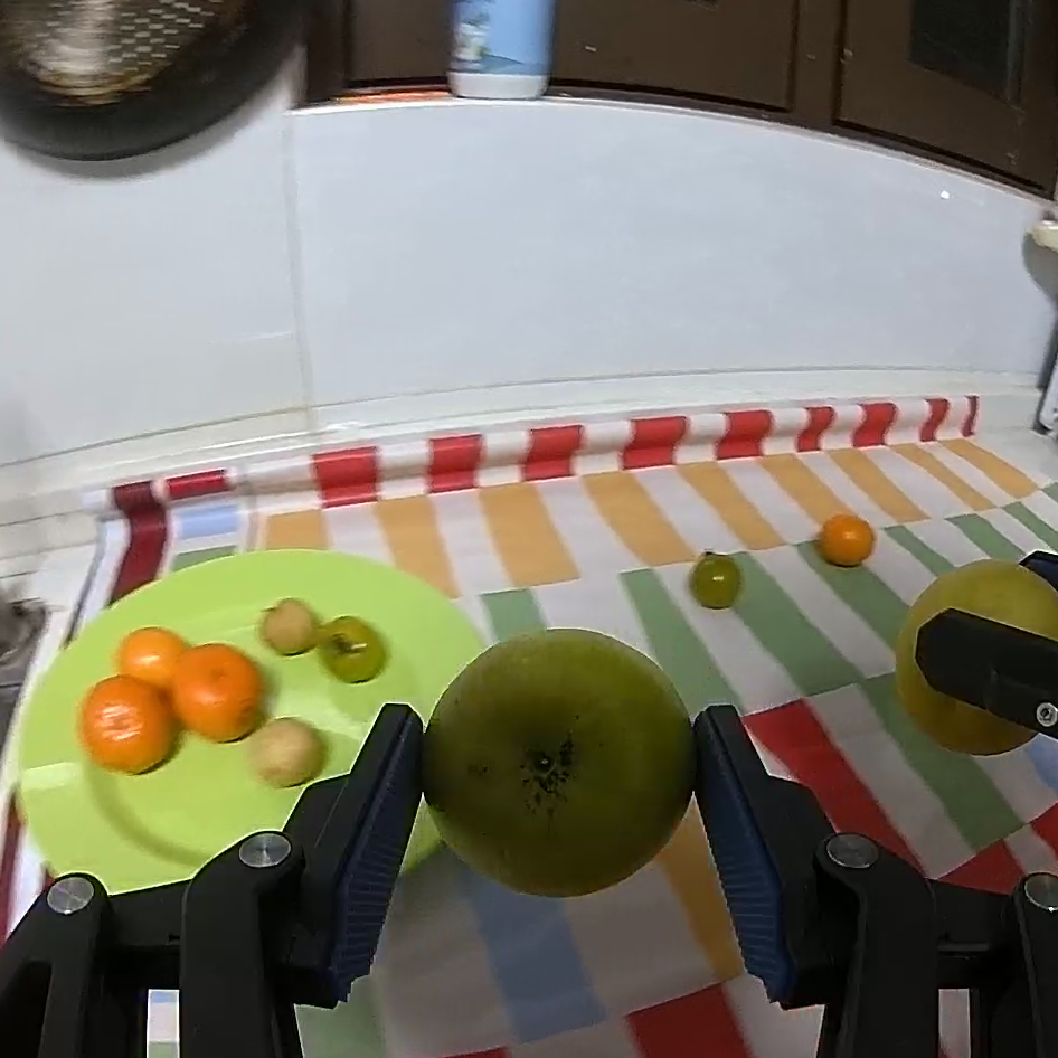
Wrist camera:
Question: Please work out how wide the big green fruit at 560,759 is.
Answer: 1.8 inches

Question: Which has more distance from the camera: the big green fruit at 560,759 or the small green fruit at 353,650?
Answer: the small green fruit

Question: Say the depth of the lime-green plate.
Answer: 8.9 inches

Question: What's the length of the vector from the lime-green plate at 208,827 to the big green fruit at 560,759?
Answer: 7.7 inches

